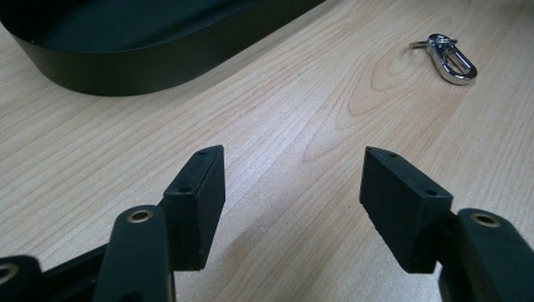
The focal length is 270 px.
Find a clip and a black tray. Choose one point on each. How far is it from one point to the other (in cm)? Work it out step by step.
Clip: pixel (442, 49), depth ≈ 19.1 cm
Black tray: pixel (113, 63), depth ≈ 15.0 cm
Difference across the image ≈ 21.1 cm
Depth difference = 19.1 - 15.0 = 4.1 cm
Total distance = √(difference across the image² + depth difference²) = √(21.1² + 4.1²) = 21.5 cm
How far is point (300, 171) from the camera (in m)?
0.140
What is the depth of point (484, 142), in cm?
15.4
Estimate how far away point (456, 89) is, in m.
0.180
